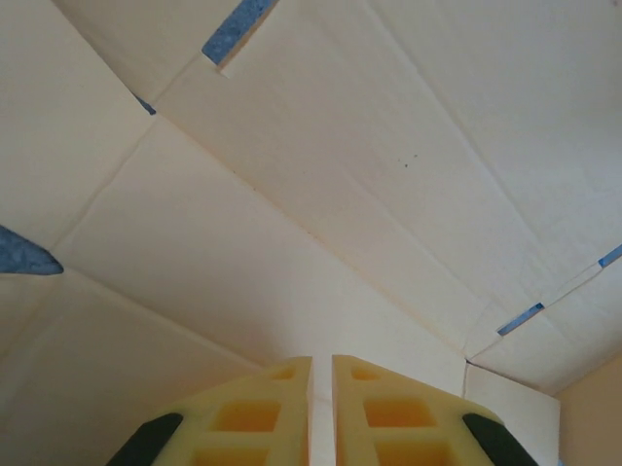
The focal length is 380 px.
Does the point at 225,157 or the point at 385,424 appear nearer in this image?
the point at 385,424

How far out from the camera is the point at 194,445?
0.184 feet

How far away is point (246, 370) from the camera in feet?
0.319

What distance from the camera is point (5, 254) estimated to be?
7.0cm

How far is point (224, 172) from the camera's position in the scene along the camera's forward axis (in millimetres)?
102

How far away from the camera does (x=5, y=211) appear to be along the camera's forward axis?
7.1cm

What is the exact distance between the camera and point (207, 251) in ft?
0.315

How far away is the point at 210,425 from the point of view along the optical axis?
62 millimetres

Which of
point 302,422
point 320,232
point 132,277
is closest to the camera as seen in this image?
point 302,422

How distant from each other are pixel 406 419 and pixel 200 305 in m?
0.053

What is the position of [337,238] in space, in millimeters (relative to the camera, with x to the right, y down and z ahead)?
(8, 2, 121)

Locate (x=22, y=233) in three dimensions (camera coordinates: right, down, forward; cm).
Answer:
(-5.5, 0.0, 7.2)

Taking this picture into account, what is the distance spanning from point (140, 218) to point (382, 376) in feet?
0.207

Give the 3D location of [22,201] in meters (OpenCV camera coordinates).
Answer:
(-0.055, -0.006, 0.073)

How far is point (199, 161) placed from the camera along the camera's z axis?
0.098m

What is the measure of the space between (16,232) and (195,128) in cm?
4.5

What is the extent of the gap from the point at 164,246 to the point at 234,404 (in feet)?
0.131

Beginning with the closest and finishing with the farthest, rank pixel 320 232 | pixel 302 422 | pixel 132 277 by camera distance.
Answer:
pixel 302 422 → pixel 132 277 → pixel 320 232

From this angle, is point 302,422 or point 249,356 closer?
point 302,422

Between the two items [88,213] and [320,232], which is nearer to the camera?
[88,213]

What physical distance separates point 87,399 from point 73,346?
0.035 feet

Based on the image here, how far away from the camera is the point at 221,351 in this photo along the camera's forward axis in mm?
94
